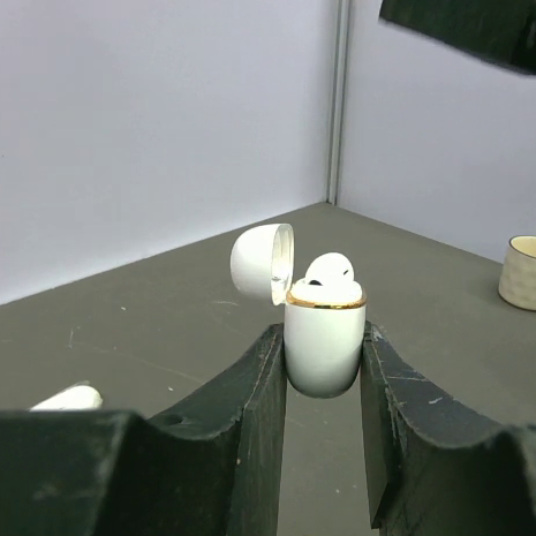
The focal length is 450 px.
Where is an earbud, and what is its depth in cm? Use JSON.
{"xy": [331, 270], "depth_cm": 12.7}
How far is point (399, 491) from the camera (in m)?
0.067
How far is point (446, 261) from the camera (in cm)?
80.4
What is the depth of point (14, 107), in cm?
56.7
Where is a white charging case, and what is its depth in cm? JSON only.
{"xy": [323, 316], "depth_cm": 11.5}
